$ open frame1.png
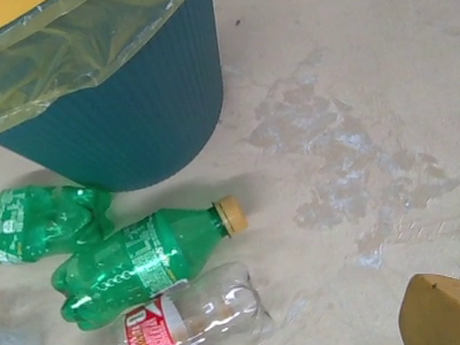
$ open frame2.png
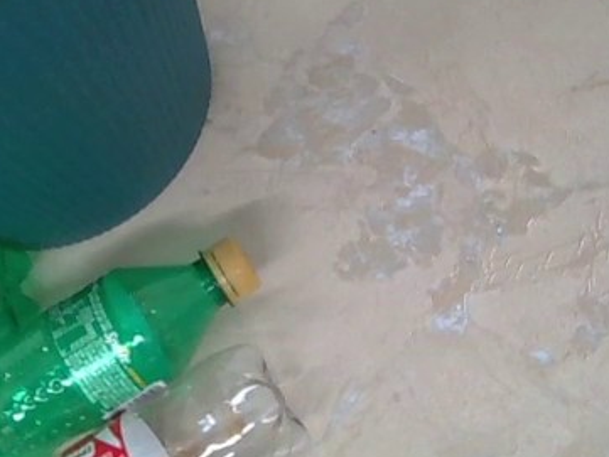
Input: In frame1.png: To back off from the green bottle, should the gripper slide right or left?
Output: right
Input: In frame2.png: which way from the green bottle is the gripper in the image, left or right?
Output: right
